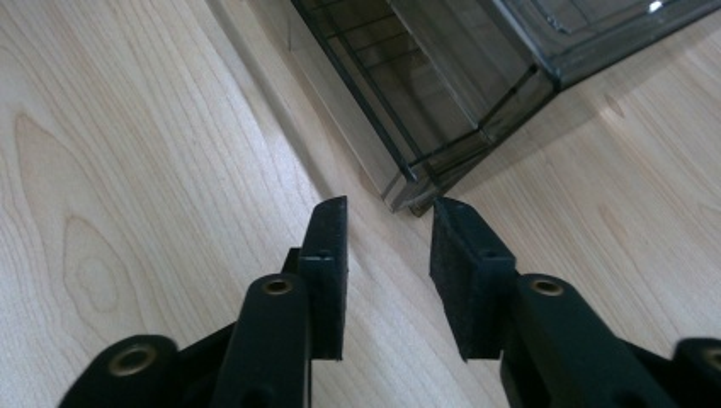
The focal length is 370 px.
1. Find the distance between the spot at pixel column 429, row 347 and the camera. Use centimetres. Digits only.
16.0
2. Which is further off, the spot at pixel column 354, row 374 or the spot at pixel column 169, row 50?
spot at pixel column 169, row 50
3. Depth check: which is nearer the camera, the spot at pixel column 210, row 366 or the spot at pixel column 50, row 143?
spot at pixel column 210, row 366
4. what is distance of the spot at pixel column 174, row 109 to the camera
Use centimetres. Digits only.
17.7
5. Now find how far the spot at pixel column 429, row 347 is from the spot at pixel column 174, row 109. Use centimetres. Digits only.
16.2
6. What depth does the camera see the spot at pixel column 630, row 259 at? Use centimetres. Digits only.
18.6
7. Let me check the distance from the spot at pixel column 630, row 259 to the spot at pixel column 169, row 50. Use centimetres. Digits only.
25.7
